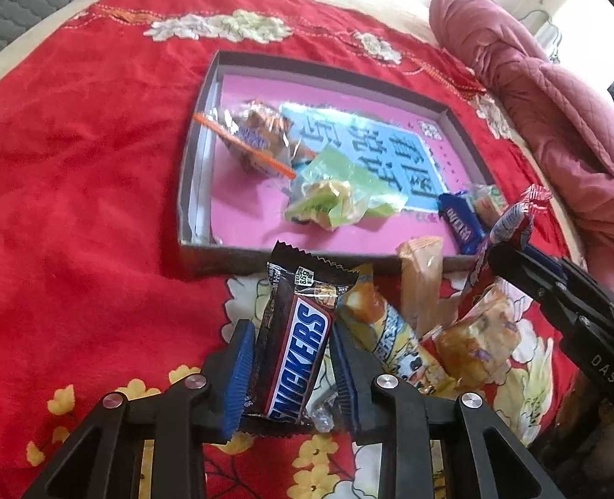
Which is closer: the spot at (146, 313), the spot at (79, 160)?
The spot at (146, 313).

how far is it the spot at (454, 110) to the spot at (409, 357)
38.7 cm.

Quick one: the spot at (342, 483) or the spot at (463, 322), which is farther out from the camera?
The spot at (463, 322).

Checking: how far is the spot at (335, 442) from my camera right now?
13.1 cm.

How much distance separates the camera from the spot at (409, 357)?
15.1 cm.

